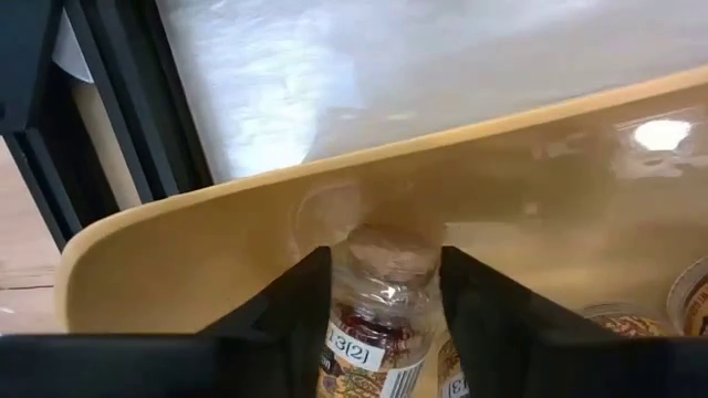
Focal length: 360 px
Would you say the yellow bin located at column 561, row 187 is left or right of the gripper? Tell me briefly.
Right!
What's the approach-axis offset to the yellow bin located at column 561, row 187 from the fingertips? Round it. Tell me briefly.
About 1 centimeter along the axis.
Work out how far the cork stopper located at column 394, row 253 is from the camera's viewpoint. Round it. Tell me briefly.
Depth: 10 centimeters.
